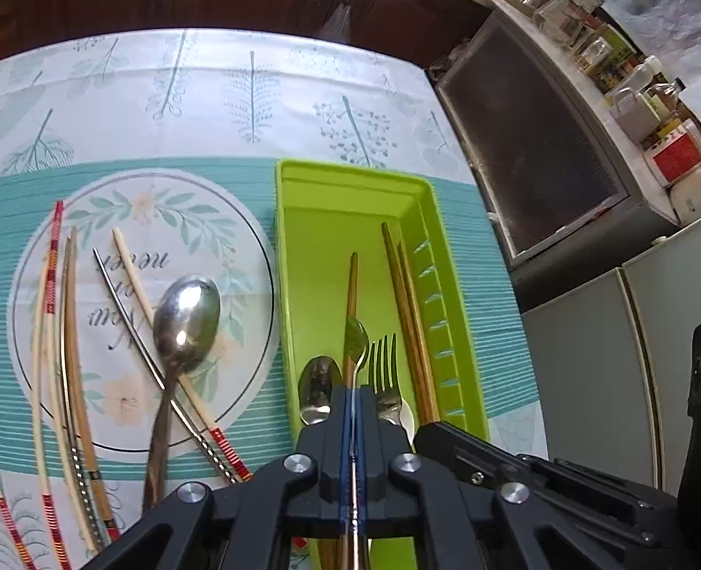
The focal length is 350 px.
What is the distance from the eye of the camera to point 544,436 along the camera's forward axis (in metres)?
0.259

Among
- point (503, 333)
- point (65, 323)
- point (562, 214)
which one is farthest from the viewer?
point (562, 214)

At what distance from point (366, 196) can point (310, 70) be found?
20.8cm

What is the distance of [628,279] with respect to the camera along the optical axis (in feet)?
1.441

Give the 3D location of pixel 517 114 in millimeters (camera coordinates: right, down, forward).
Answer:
(359, -372, 620)

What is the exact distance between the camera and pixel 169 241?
0.701 feet

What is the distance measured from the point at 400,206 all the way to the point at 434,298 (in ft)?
0.270

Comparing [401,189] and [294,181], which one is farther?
[401,189]

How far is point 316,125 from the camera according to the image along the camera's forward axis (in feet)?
1.000

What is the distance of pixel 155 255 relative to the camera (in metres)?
0.206

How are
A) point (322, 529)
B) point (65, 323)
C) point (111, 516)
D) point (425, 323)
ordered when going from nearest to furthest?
point (322, 529) → point (111, 516) → point (65, 323) → point (425, 323)

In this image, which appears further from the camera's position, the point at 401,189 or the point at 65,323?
the point at 401,189

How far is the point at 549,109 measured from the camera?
1.773ft

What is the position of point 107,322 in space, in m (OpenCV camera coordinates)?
(-0.154, 0.022, 0.179)

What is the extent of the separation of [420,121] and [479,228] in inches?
5.88

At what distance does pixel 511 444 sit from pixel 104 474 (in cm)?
30.0

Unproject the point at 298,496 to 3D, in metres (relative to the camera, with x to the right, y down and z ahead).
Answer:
(-0.012, 0.050, 0.070)

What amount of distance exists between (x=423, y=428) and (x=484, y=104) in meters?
0.801

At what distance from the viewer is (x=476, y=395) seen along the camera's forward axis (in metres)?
0.195

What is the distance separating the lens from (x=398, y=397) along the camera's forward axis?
21.5 centimetres

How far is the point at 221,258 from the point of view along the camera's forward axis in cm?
22.3

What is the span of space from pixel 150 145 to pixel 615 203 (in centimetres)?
64.2

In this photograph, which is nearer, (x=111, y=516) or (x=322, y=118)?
(x=111, y=516)
